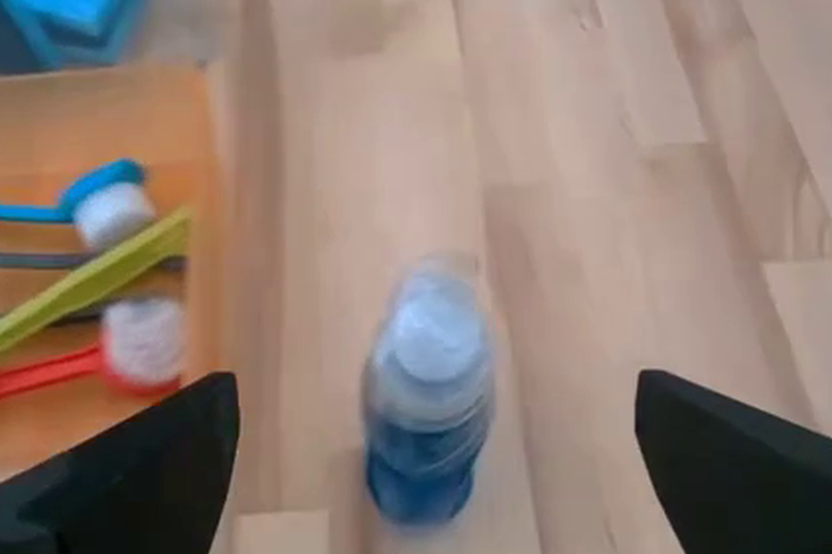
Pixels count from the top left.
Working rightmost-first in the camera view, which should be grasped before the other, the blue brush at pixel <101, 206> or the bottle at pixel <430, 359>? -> The bottle.
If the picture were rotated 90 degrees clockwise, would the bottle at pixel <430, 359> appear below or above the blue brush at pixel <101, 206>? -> Below.
